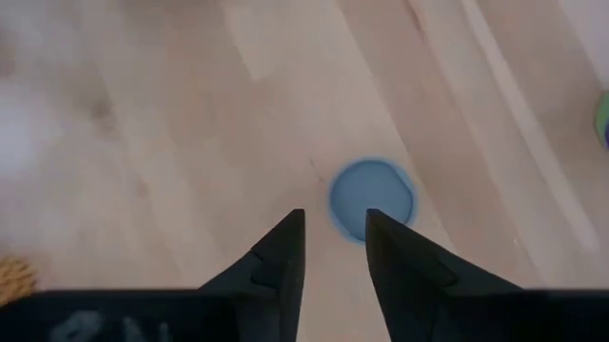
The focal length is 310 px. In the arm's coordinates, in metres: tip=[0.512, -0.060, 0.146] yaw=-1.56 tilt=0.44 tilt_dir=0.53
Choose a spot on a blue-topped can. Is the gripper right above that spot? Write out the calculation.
Blue-topped can: at (372, 198)
Where the gripper would land: (356, 196)
Error right in the picture ≈ 0.011 m
Error up in the picture ≈ -0.001 m
Picture right, in the arm's axes = (cos(yaw), sin(yaw)) = (cos(-1.56), sin(-1.56)) = (0.011, -1.000)
Picture up, in the arm's axes = (-sin(yaw), cos(yaw)) = (1.000, 0.011)
Move = error right × picture right + error up × picture up = 0.011 × (0.011, -1.000) + (-0.001) × (1.000, 0.011) = (-0.001, -0.011) m
Goal = tip + move = (0.512, -0.060) + (-0.001, -0.011) = (0.511, -0.071) m
Length of the move = √((-0.001)² + (-0.011)²) = 0.011 m
Lined up (within 0.02 m)? 0.011 < 0.02, so yes
